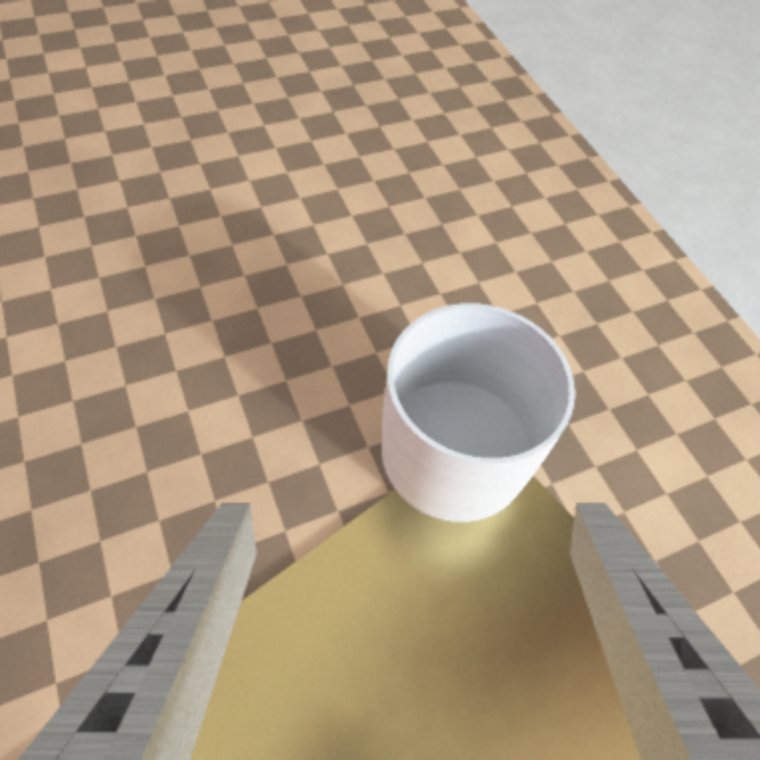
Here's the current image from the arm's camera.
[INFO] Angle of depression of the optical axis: 58 deg
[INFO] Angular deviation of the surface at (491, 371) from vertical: 2 deg
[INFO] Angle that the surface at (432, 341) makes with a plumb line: 1 deg
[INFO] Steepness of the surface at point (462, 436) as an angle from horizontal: 0 deg
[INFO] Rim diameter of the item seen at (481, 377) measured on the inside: 67 millimetres
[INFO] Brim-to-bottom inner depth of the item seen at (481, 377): 56 millimetres
